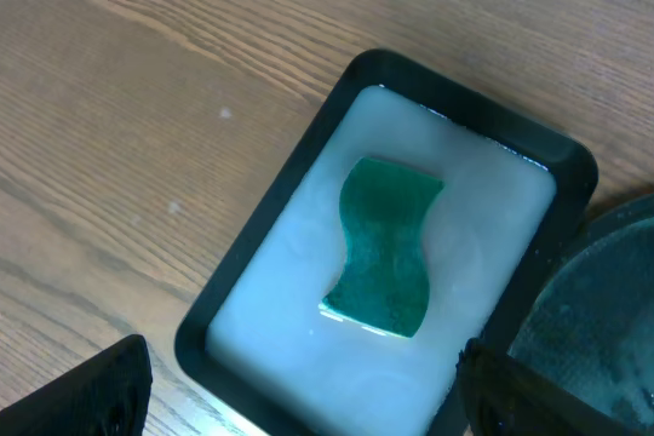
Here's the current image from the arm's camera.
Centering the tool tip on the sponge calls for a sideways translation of 0.05 meters to the right.
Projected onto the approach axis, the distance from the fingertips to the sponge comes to 0.16 meters.
